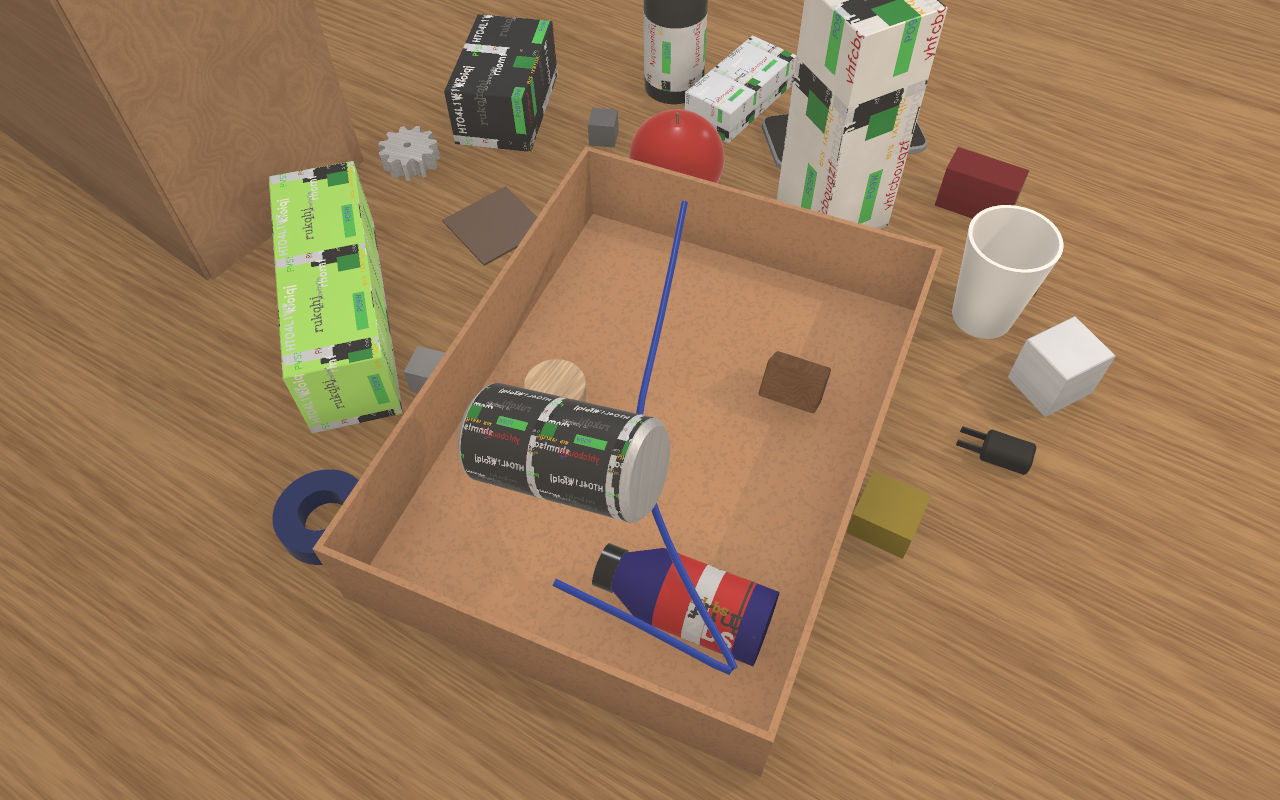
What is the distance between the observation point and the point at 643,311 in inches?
31.60

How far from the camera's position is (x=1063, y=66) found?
982mm

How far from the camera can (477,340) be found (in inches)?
28.48

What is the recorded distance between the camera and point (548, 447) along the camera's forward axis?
1.932ft

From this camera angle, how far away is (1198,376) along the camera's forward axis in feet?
2.50

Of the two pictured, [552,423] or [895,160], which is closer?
[552,423]

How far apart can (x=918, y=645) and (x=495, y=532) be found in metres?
0.30

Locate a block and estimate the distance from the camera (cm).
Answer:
(979,183), 83.1 cm

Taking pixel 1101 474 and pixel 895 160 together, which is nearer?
pixel 1101 474

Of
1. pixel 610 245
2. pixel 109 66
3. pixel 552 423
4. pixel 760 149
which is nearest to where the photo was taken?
pixel 552 423

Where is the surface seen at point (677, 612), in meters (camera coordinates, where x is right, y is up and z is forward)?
(0.023, -0.133, 0.609)

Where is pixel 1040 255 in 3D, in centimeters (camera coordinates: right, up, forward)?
(30.7, 11.1, 74.9)

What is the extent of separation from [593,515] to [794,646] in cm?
16.6

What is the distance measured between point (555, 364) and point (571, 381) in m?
0.02

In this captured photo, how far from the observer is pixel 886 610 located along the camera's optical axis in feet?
2.15

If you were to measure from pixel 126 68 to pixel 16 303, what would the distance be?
0.27 m

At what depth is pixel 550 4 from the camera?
3.453 feet

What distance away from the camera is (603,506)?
58.4 cm
